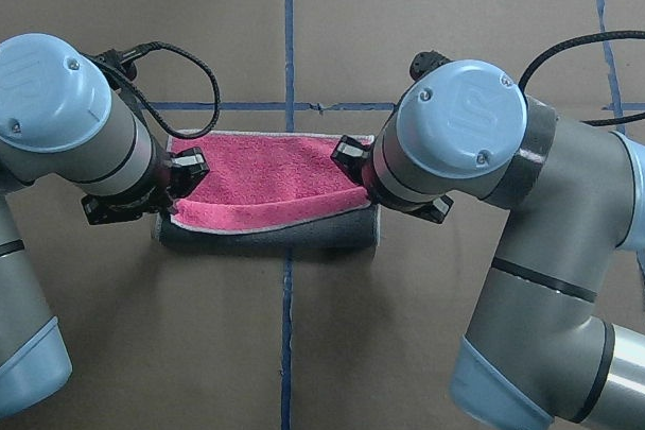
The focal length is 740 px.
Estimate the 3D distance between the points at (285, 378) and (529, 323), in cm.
35.2
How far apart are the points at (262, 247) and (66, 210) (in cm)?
23.1
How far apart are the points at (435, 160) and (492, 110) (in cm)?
4.8
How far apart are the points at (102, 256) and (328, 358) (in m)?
0.275
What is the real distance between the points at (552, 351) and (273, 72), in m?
0.530
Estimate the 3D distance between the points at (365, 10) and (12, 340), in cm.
62.1
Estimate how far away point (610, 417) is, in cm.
49.3
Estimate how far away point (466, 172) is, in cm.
48.9
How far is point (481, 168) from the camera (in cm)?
48.1
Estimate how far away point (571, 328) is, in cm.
49.8
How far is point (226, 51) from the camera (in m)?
0.928
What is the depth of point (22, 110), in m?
0.468
